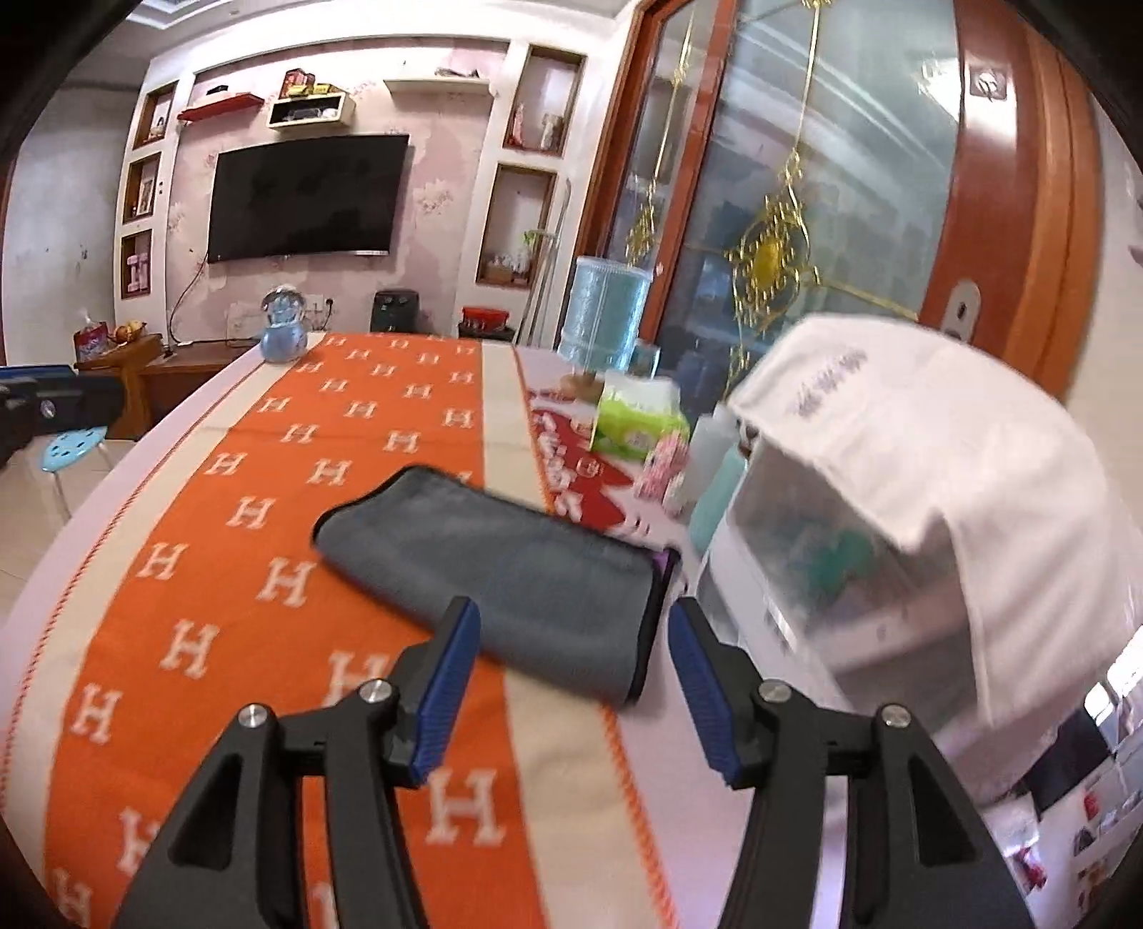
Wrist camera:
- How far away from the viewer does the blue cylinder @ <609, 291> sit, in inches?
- 26.0 inches.
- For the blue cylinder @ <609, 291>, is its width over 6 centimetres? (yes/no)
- Yes.
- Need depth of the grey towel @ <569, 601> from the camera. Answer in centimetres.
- 35.7 centimetres.
